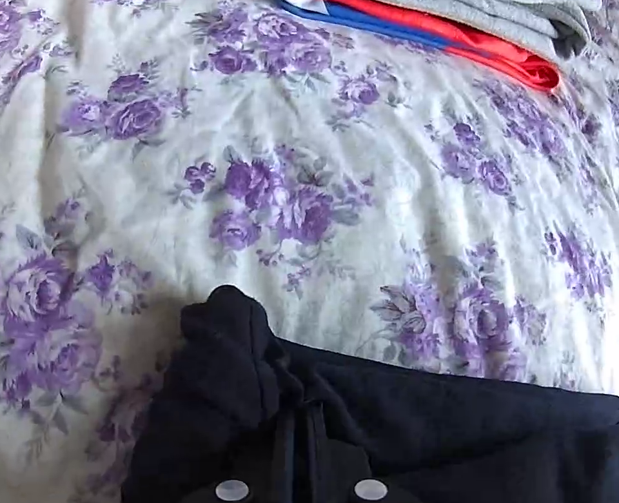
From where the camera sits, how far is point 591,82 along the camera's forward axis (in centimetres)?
31.6

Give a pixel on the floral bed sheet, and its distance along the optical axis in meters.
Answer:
(230, 118), 0.155 meters

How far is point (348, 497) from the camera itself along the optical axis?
6.6 cm

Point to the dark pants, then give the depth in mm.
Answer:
(457, 427), 117 mm

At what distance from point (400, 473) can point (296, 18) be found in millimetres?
227

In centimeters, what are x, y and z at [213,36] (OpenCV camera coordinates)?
(-4.6, -11.0, 17.5)

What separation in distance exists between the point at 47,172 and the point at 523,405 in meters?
0.201

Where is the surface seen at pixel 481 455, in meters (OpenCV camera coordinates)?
(0.062, 0.069, 0.116)

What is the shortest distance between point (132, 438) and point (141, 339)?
0.030 metres

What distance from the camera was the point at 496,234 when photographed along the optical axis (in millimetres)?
170

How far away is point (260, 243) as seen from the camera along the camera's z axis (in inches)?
5.30

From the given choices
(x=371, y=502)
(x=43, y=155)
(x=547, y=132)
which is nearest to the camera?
(x=371, y=502)

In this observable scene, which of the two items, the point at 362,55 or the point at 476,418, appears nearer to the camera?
the point at 476,418

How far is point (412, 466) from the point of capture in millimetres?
110

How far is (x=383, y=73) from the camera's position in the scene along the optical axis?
19.5 cm

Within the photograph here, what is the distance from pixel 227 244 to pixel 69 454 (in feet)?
0.281

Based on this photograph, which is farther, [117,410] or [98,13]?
[98,13]

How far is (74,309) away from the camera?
109mm

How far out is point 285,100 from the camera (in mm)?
168
